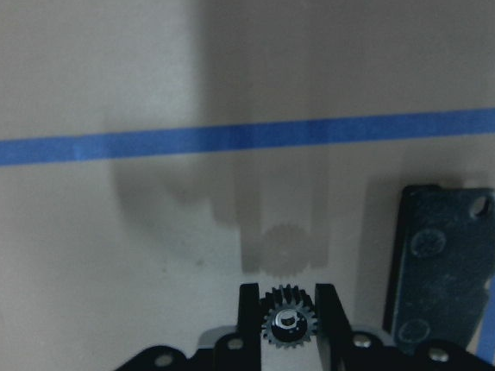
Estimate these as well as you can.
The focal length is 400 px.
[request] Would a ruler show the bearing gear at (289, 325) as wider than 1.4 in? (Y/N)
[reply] N
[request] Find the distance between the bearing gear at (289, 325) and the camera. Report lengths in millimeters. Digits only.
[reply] 145
